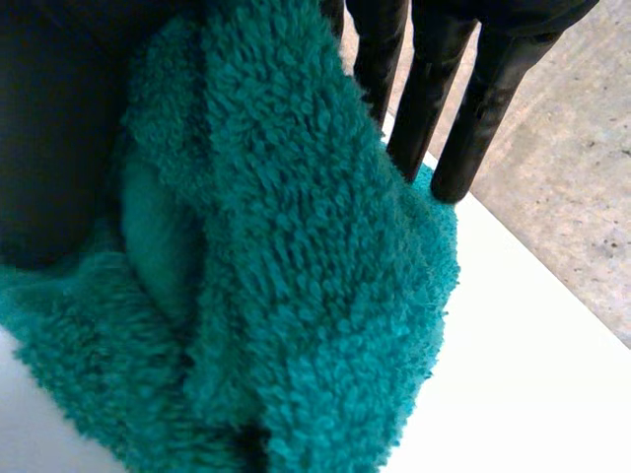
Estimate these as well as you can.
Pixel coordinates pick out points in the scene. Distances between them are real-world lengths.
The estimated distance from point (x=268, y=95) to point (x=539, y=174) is 58.8 cm.
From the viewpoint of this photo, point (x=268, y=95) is 6.4 cm away.
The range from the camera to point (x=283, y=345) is 6.7 cm.
